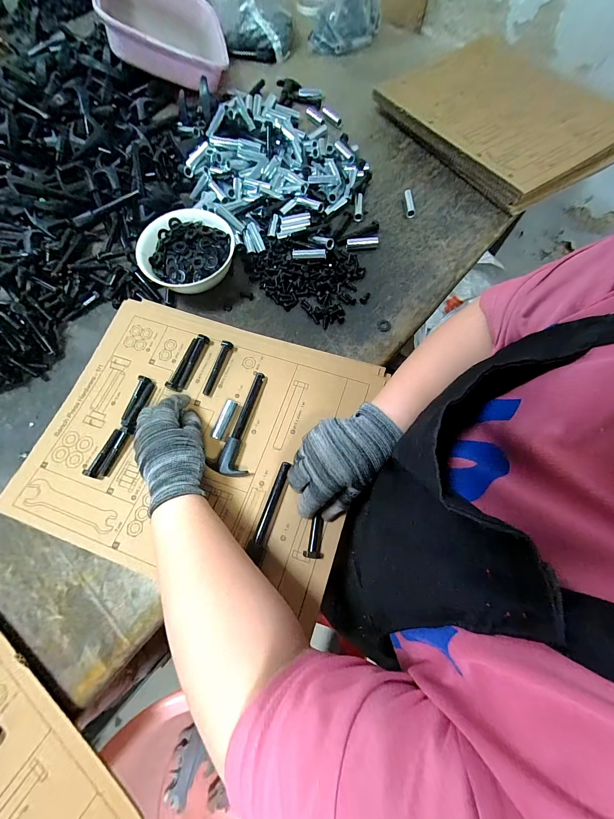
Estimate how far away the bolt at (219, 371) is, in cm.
38.3
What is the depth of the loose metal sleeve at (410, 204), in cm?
50.5
